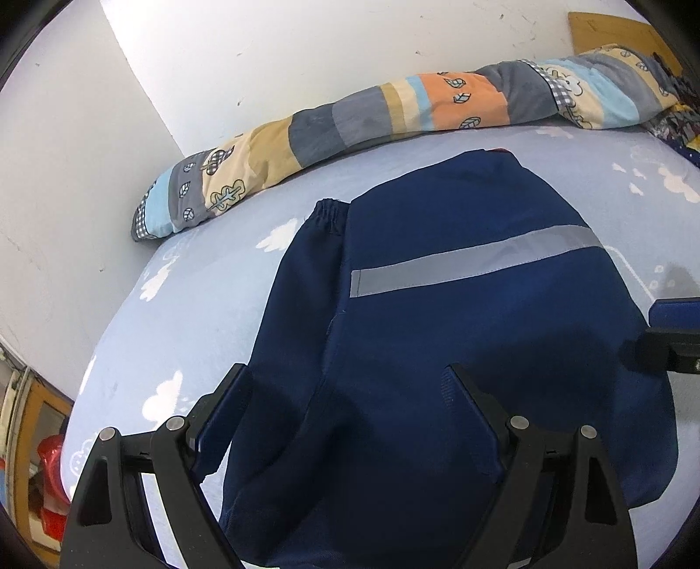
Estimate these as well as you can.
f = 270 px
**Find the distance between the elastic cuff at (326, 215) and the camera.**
It's roughly 25.4 centimeters from the lens.

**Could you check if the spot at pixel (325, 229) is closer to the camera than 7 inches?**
no

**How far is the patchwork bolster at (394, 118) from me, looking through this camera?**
Looks like 46.6 centimeters.

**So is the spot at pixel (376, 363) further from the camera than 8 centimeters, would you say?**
yes

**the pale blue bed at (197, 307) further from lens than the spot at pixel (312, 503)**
yes

